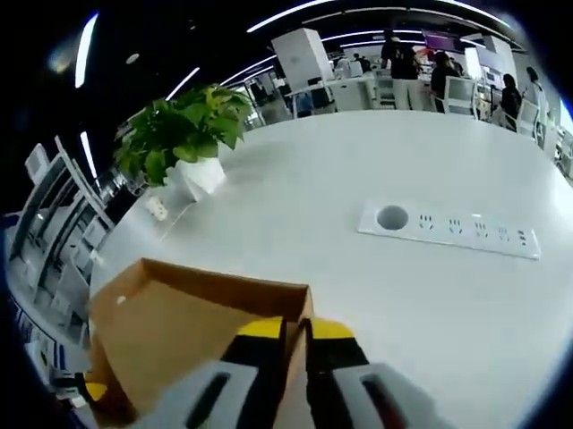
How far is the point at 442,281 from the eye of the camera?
14.1 cm

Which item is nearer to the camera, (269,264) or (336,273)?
(336,273)

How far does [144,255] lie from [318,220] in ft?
1.521

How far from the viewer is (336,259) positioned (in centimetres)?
20.7

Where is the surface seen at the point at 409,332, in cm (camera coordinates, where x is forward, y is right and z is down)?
(12.5, 10.1, 9.0)

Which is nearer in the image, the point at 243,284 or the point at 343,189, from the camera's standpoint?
the point at 243,284

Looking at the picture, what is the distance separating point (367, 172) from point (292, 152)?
0.238 meters

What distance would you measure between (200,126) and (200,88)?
11.4 cm

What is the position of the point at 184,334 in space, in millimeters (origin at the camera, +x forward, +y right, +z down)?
(157, -120, 115)

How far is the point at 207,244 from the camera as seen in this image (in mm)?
310

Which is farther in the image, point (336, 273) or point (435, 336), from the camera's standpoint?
point (336, 273)

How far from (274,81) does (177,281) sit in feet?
19.644

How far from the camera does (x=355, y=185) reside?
28.6cm

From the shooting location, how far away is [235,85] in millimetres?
4312

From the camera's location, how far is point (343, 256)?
0.680 ft

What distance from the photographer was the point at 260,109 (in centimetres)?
456.6

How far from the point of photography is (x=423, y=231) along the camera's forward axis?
0.613 feet

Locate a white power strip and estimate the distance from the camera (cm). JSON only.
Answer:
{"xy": [447, 230], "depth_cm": 17.4}
